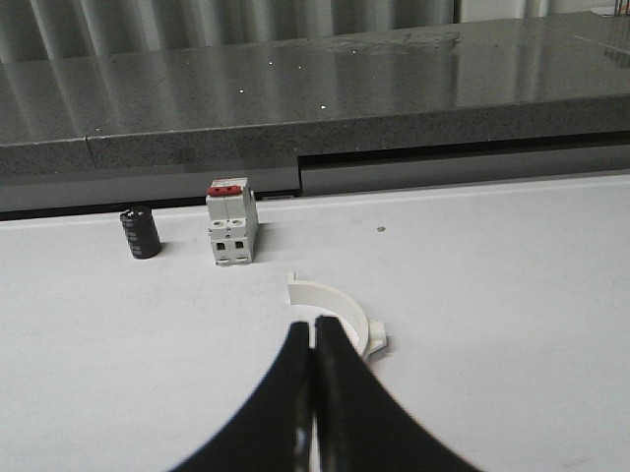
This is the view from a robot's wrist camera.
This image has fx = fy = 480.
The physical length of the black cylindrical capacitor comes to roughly 0.052 m.
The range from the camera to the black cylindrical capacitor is 0.479 m.
